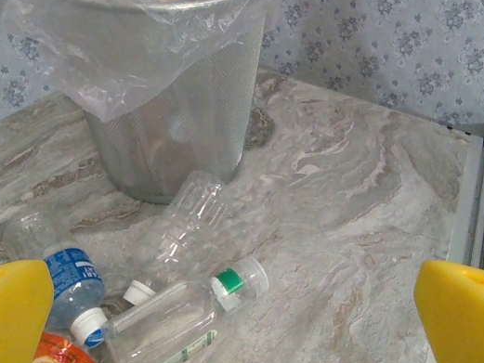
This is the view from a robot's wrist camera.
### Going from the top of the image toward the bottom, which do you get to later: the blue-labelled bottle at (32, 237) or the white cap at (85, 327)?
the white cap

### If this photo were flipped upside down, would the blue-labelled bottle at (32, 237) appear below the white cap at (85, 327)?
yes

